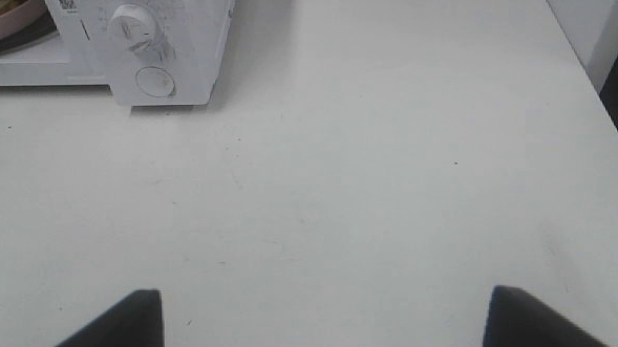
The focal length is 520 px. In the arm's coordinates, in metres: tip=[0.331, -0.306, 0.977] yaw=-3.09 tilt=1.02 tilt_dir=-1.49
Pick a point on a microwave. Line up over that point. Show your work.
Microwave: at (187, 12)
Spot straight below the gripper: below the picture
Gap right in the picture: about -0.116 m
Gap up in the picture: about 0.345 m
Picture right, in the arm's axes = (cos(yaw), sin(yaw)) = (cos(-3.09), sin(-3.09)) = (-0.999, -0.052)
Picture up, in the arm's axes = (-sin(yaw), cos(yaw)) = (0.052, -0.999)
Move = gap right * picture right + gap up * picture up = -0.116 * (-0.999, -0.052) + 0.345 * (0.052, -0.999) = (0.134, -0.339) m
New position = tip + move = (0.331, -0.306) + (0.134, -0.339) = (0.465, -0.645) m
Length of the move = sqrt(0.134^2 + (-0.339)^2) = 0.365 m
Already lined up (within 0.02 m)? 0.365 >= 0.02, so no
